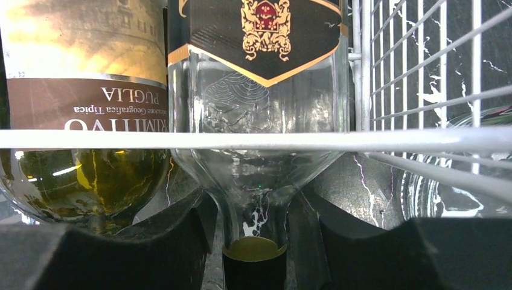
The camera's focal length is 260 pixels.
lateral gap to the neighbour bottle located at (84, 115): 64 millimeters left
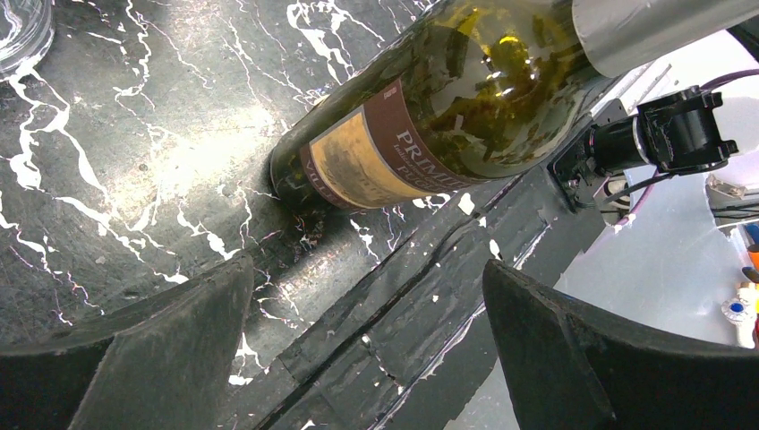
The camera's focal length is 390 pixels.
lateral gap to the wine bottle located at (430, 116): 22 millimeters right
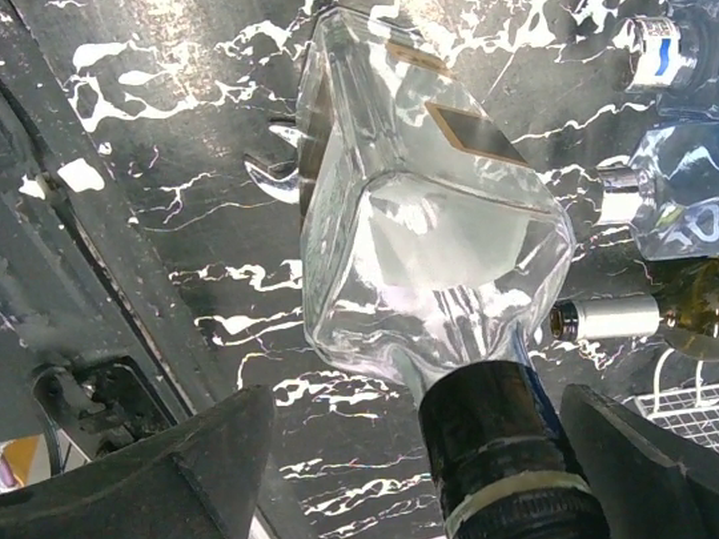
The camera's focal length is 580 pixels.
lateral gap to the pale wine bottle located at (711, 318): 201 millimeters right
